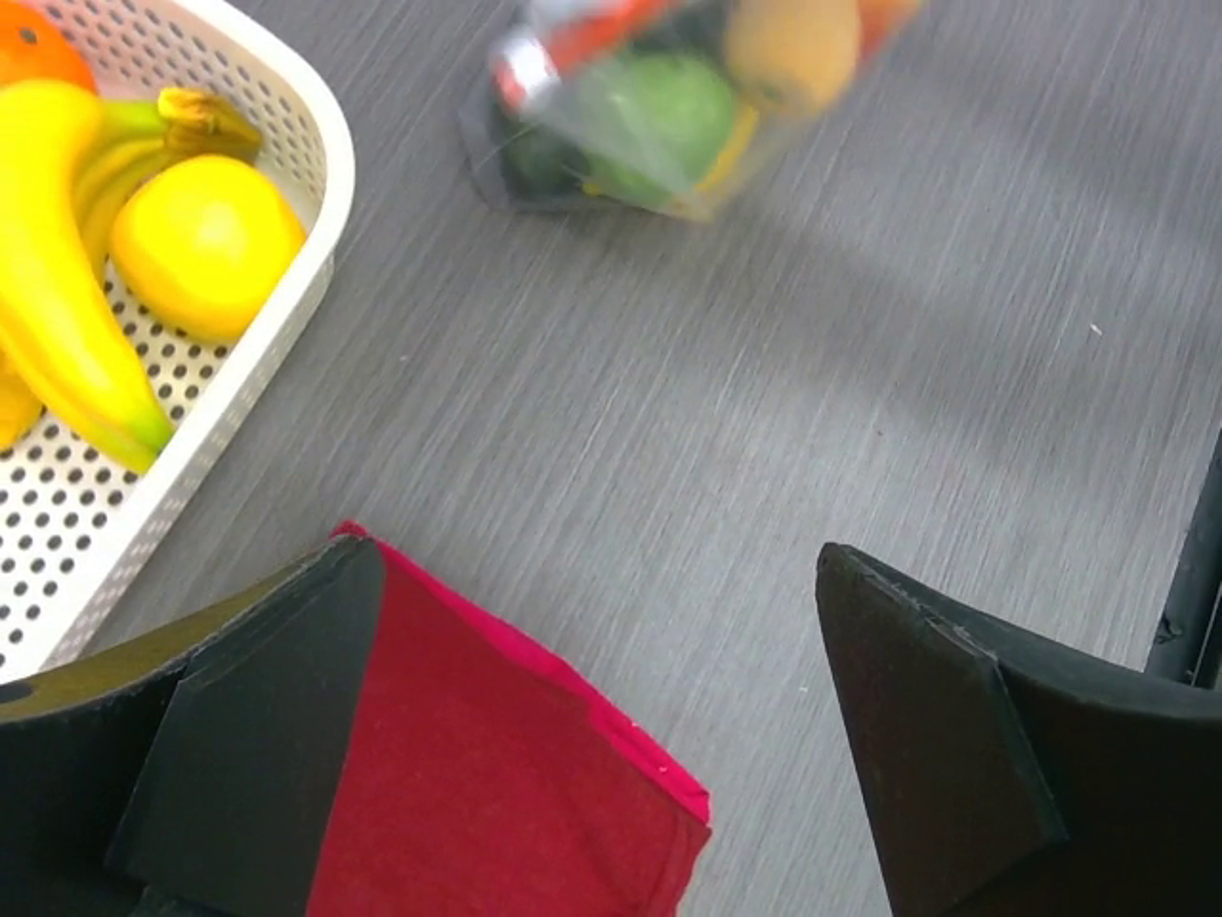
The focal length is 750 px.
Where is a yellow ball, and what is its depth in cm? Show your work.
Pixel: (205, 239)
Edge pixels: (151, 312), (256, 171)
Apparent span = sqrt((256 - 151)**2 + (312 - 171)**2) = 176 px
Real span ~ 7.5 cm
Depth = focal length * real span / apparent span = 750 * 7.5 / 176 = 32.0 cm
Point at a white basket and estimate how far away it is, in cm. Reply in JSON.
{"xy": [83, 524], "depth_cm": 34.4}
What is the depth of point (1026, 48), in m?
0.484
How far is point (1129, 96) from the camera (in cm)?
49.0
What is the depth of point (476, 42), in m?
0.426
